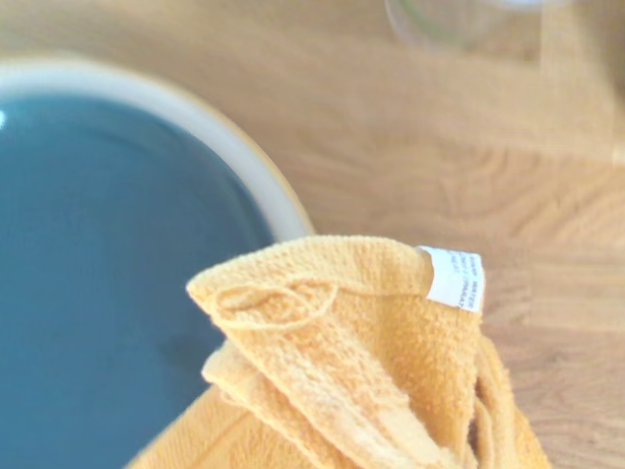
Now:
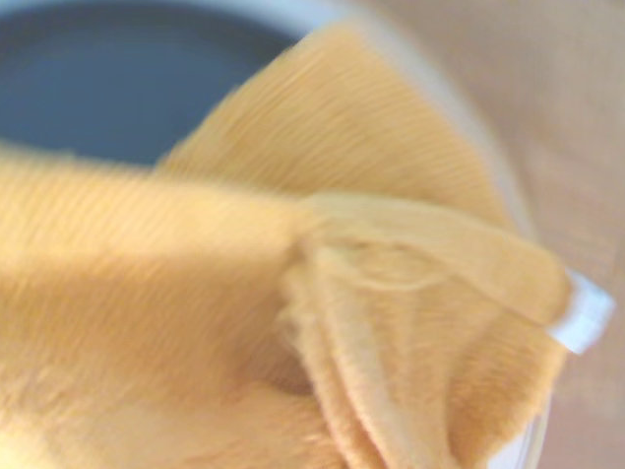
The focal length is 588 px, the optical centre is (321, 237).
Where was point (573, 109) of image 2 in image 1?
[319, 114]
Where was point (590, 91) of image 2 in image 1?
[327, 100]
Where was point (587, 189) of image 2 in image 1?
[338, 163]
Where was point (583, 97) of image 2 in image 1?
[323, 105]
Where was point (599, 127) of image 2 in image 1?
[338, 122]
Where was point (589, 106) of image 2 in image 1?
[329, 110]
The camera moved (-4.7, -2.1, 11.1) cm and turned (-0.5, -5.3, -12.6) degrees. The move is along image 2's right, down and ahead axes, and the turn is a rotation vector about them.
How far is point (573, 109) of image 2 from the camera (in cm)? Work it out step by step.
In image 1: (319, 114)
Lens distortion: small
Corrected for the turn = (319, 114) rotated by (0.5, 5.3, 12.6) degrees = (401, 116)
Parallax in x = 401 − 573 = -172 px
Pixels from centre = 401 − 321 = 80 px
Depth = (focal length × move right − pixels from centre × move ahead) / parallax = (588 × (-4.7) − 80 × 11.1) / (-172) = (-2763.6 − 888) / (-172) = -3651.6 / (-172) = 21.2 cm
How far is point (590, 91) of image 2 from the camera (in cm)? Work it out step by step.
In image 1: (327, 100)
Lens distortion: small
Corrected for the turn = (327, 100) rotated by (0.5, 5.3, 12.6) degrees = (412, 104)
Parallax in x = 412 − 590 = -178 px
Pixels from centre = 412 − 321 = 91 px
Depth = (focal length × move right − pixels from centre × move ahead) / parallax = (588 × (-4.7) − 91 × 11.1) / (-178) = (-2763.6 − 1010.1) / (-178) = -3773.7 / (-178) = 21.2 cm
